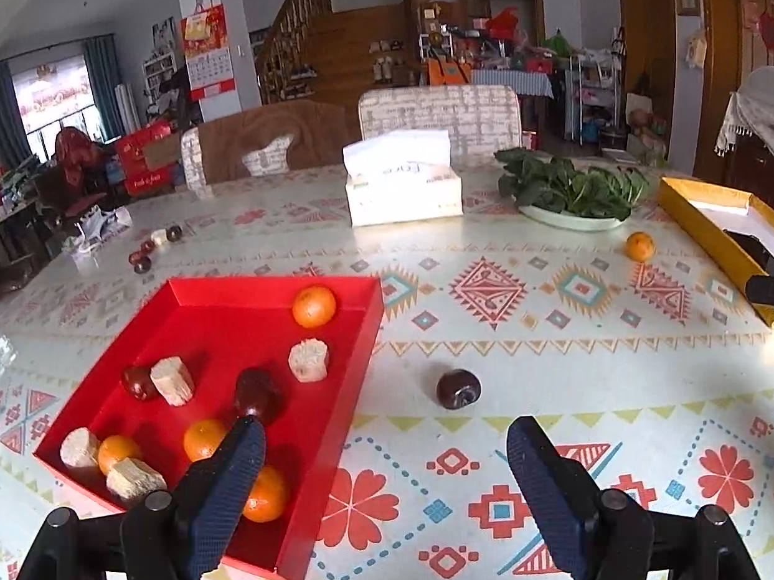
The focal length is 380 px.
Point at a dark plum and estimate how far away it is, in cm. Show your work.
Pixel: (458, 389)
Edge pixels: (436, 397), (478, 379)
Size in the image = sqrt((478 - 436)^2 + (397 - 379)^2) = 46 px
Real size: about 2.9 cm
Distance = focal length * real size / size in the image = 380 * 2.9 / 46 = 24.0 cm
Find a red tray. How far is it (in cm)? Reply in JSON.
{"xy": [214, 297], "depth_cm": 36.0}
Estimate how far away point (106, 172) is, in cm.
274.9
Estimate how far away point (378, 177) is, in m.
0.445
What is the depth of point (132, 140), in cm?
210.9
